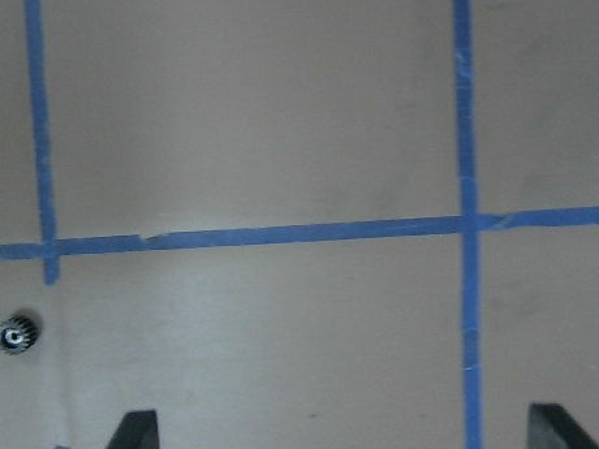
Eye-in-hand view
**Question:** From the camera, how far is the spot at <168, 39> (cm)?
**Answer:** 34.4 centimetres.

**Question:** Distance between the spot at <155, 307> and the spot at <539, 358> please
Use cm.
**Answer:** 22.8 centimetres.

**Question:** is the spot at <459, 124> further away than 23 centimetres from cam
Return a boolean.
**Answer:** True

